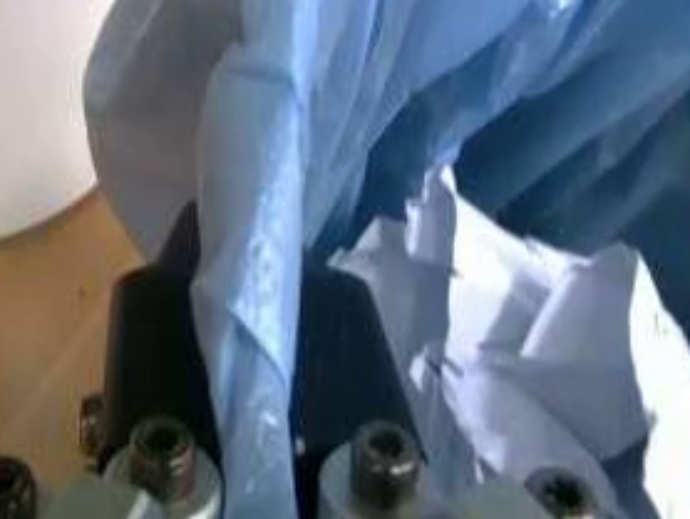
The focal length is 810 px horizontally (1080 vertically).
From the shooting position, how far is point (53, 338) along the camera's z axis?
19.32 inches

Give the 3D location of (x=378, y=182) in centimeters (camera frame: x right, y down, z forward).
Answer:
(0.8, -1.5, 21.1)

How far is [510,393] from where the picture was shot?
19.9cm

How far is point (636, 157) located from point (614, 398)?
0.202ft

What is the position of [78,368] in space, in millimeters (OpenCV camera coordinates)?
(-168, 52, 488)

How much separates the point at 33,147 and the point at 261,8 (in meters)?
0.395

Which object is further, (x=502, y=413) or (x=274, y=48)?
(x=502, y=413)

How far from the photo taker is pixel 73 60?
435 mm

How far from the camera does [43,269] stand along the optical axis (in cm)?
50.8

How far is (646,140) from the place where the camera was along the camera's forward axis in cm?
23.0

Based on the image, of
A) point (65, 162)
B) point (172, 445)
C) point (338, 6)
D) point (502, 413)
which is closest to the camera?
point (172, 445)

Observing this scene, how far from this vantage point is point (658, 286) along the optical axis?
248 mm

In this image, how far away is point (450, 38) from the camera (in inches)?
7.03

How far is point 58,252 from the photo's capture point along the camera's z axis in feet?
1.693

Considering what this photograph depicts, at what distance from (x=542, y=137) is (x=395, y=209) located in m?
0.039

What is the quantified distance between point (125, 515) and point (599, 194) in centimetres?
18.2

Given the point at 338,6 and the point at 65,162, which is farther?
the point at 65,162
